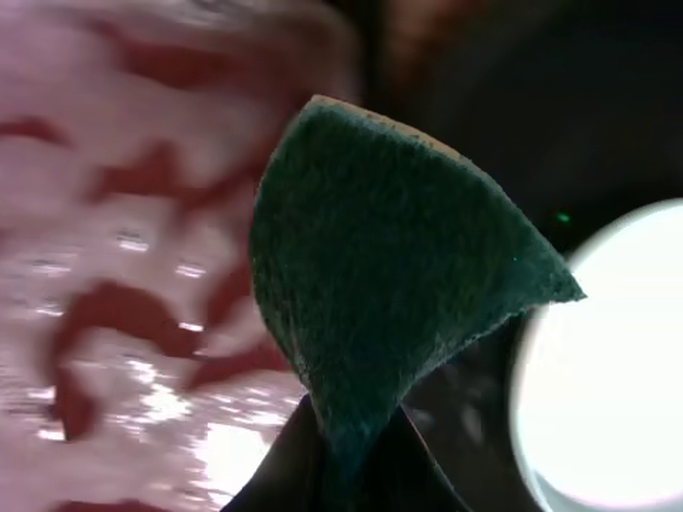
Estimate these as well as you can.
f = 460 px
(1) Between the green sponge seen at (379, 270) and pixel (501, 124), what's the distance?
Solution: 15.8cm
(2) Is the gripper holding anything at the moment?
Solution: Yes, it is pinching a sponge.
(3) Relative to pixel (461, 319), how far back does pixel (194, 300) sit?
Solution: 10.8cm
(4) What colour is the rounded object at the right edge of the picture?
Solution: It is bright white.
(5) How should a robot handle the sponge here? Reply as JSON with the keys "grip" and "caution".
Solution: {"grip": "Pinch it firmly enough that it does not slip; it is soft and will fold or squash", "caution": "Expect its shape to change as it is squeezed, and avoid pulling hard enough to tear it"}
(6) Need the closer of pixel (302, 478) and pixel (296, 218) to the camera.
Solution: Pixel (302, 478)
